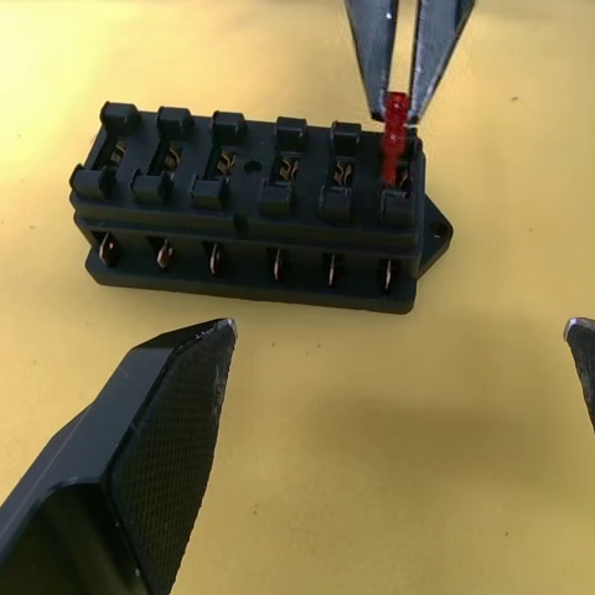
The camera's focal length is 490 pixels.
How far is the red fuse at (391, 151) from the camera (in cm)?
12.9
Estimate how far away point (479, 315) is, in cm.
14.8
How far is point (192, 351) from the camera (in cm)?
8.1
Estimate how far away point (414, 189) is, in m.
0.13
